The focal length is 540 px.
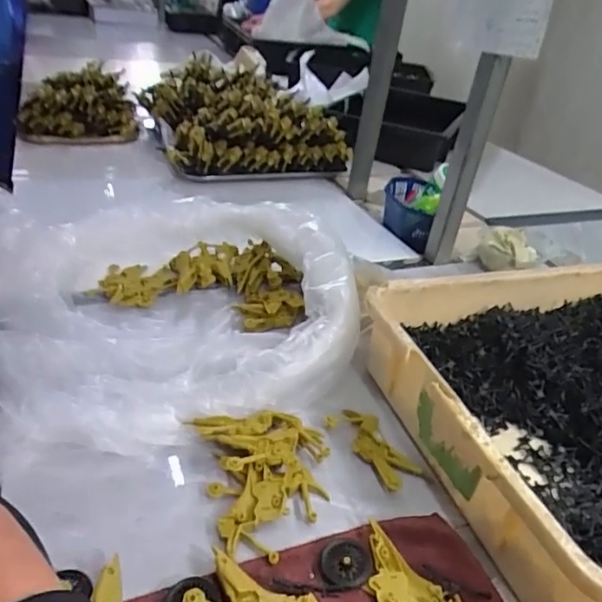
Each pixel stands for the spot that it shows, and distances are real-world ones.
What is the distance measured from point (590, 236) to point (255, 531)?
3.011 feet

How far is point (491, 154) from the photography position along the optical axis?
1440 mm

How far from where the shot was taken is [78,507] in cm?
42.8

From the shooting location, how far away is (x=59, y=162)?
1085mm

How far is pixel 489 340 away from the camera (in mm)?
610

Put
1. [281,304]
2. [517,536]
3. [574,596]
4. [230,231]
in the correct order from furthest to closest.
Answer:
[230,231]
[281,304]
[517,536]
[574,596]

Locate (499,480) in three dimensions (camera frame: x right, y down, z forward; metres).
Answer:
(0.143, 0.129, 0.388)

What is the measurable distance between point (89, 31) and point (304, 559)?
2541 mm

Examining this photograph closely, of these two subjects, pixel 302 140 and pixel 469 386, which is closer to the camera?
pixel 469 386

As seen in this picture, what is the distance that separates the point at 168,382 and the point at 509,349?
36.6 cm

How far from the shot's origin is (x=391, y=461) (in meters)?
0.496

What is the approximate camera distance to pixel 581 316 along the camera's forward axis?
0.656m

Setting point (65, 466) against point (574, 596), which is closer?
point (574, 596)

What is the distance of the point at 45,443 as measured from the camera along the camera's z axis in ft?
1.487

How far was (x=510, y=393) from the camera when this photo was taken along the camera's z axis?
56.8cm

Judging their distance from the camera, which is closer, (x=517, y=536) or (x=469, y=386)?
(x=517, y=536)

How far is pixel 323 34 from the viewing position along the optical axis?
5.941ft

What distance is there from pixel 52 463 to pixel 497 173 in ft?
4.100

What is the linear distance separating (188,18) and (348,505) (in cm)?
245.8

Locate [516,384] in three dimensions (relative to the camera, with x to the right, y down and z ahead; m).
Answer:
(0.228, 0.089, 0.570)

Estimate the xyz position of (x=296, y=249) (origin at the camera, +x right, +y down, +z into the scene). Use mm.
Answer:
(-6, -63, 660)

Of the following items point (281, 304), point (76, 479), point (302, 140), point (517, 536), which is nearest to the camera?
point (517, 536)

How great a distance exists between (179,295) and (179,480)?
282 mm
